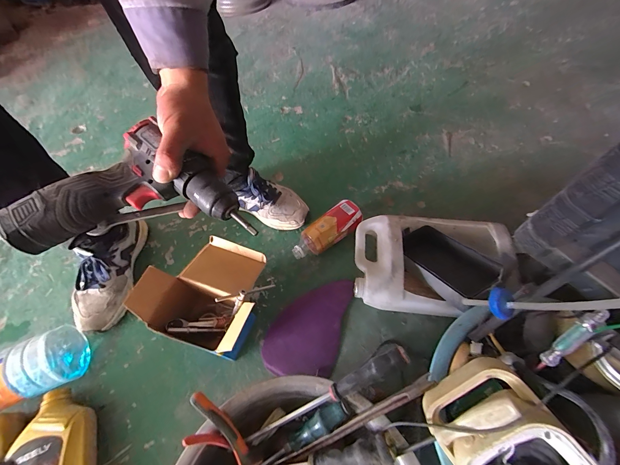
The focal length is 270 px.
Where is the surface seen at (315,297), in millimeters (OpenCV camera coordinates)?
(13, 139, 580)

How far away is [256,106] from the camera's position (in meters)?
0.960

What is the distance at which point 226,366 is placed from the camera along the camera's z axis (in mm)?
516

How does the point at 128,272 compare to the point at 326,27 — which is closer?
the point at 128,272

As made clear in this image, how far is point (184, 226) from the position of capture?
70.3cm

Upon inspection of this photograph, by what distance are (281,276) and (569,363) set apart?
19.14 inches

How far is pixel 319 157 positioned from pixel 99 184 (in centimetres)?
60.4

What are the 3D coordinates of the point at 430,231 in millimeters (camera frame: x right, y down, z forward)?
(267, -2, 598)

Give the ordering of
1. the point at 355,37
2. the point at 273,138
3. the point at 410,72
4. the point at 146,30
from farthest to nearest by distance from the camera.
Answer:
the point at 355,37, the point at 410,72, the point at 273,138, the point at 146,30

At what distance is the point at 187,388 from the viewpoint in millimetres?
502

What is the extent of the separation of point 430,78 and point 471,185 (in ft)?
1.692

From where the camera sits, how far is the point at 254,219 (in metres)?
0.692

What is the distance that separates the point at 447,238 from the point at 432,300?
146 mm

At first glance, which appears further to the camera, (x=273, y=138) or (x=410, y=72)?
(x=410, y=72)

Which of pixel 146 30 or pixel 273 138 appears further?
pixel 273 138

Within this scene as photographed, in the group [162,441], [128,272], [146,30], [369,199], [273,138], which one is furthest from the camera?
[273,138]

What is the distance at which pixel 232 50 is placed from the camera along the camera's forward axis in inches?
18.38

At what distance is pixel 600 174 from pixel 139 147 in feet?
1.758

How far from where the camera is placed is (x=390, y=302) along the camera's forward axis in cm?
49.9

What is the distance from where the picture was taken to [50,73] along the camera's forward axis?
117.8 centimetres

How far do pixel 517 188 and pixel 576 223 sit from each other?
402 millimetres

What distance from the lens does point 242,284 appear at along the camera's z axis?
0.500 meters

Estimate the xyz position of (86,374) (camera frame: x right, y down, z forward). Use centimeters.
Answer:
(-42.7, 27.0, 51.5)
